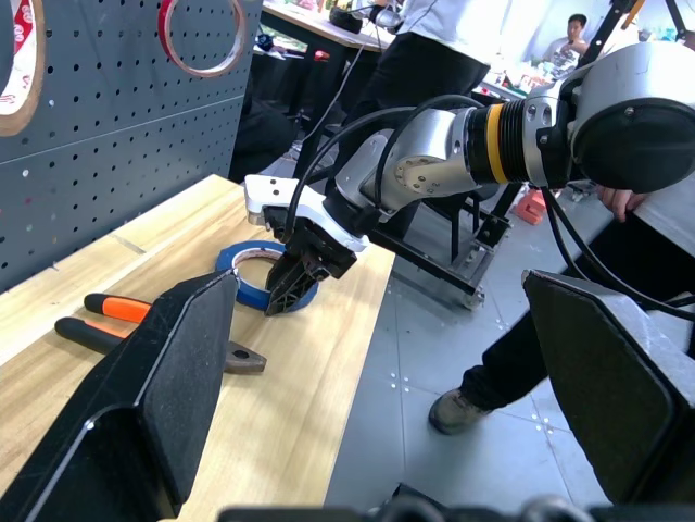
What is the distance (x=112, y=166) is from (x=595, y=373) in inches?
18.65

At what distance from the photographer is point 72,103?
35.0cm

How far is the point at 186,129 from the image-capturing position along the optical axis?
0.54 meters

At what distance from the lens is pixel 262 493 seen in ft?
0.89

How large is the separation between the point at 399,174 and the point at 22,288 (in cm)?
32.5

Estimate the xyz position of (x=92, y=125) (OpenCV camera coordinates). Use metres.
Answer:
(-0.230, -0.124, 0.381)

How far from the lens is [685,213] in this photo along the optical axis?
0.70 metres

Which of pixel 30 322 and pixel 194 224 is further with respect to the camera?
pixel 194 224

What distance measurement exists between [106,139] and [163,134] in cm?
9.6

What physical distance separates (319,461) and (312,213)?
19.3 centimetres

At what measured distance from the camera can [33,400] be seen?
275 mm

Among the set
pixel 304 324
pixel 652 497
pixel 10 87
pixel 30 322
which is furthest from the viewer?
pixel 304 324

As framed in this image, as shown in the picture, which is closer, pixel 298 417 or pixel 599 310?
pixel 599 310

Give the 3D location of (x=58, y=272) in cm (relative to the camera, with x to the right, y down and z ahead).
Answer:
(-25.8, 0.9, 37.7)

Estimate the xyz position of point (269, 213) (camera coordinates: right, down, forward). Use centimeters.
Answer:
(-6.4, -4.0, 35.2)

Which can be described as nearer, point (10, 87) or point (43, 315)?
point (10, 87)

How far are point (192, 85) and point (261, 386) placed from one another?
1.225ft

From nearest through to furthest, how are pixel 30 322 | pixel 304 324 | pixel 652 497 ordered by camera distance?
pixel 652 497
pixel 30 322
pixel 304 324

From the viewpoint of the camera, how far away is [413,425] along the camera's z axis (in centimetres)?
112.4

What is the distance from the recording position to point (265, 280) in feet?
1.50

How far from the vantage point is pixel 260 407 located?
323mm

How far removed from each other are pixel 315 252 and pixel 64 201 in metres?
0.23

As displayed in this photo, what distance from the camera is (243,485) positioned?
0.888 ft
